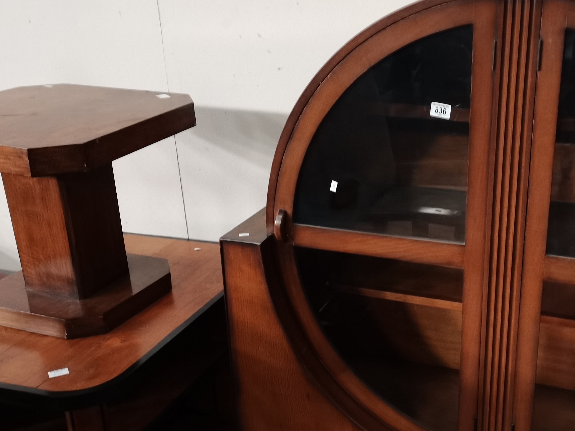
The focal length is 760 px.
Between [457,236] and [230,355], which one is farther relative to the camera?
[230,355]

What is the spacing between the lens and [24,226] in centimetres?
168

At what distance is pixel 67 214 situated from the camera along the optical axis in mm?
1622

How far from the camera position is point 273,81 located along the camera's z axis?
75.0 inches

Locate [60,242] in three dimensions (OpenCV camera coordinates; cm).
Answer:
(-47, 6, 166)

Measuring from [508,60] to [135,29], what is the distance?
3.65ft

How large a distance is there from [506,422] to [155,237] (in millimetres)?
1175

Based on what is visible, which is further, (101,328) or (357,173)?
(101,328)

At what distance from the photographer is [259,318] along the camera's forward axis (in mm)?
1560

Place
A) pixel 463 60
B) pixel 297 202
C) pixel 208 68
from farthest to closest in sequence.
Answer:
pixel 208 68 > pixel 297 202 > pixel 463 60

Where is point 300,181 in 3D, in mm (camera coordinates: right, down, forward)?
(25, -64, 1453)

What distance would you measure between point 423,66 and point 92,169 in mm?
654

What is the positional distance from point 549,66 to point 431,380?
26.4 inches

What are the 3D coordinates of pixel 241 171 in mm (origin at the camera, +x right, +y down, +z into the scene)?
(-118, -114, 2040)

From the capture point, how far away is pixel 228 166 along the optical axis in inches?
80.7

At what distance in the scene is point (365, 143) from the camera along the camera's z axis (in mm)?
1410

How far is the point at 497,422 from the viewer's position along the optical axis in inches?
55.7

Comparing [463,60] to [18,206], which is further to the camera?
[18,206]

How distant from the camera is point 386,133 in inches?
54.6

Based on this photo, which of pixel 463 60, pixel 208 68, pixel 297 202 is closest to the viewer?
pixel 463 60

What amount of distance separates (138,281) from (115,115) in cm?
39

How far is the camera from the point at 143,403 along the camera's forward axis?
5.91 ft

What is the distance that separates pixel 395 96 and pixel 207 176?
2.82ft
